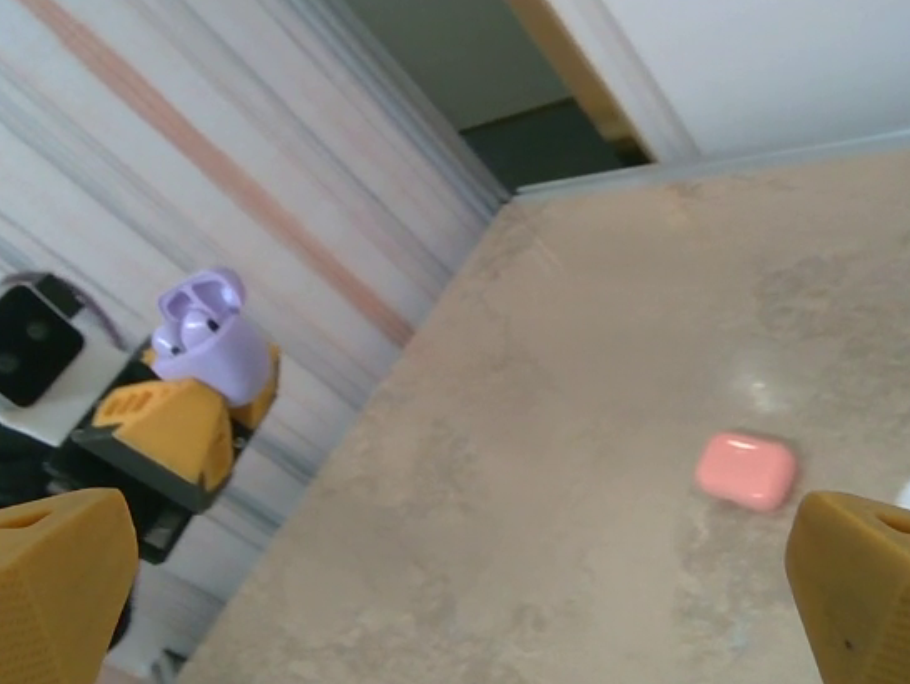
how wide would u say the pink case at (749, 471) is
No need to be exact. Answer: The width across the pink case at (749, 471) works out to 6 cm.
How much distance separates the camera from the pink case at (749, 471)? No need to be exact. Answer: Looking through the camera, the pink case at (749, 471) is about 41 cm away.
